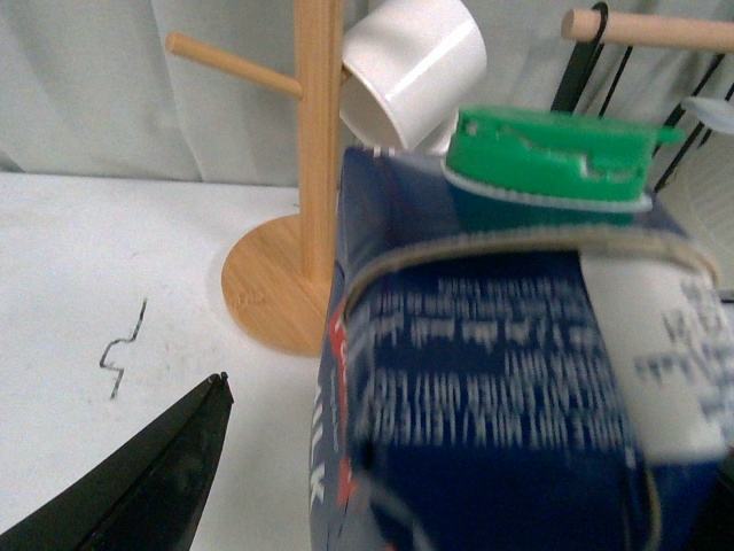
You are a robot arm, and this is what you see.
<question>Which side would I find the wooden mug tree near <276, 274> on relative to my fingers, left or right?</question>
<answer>Left</answer>
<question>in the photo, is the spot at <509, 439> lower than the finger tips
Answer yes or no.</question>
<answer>Yes</answer>
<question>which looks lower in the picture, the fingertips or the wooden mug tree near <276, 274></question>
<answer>The fingertips</answer>
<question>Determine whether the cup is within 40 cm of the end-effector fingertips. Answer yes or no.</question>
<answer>Yes</answer>
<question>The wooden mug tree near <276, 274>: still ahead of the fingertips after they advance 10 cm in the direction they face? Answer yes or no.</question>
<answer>Yes</answer>
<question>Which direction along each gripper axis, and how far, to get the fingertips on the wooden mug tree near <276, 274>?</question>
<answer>Left: 6.8 cm, down: 7.8 cm and forward: 18.8 cm</answer>
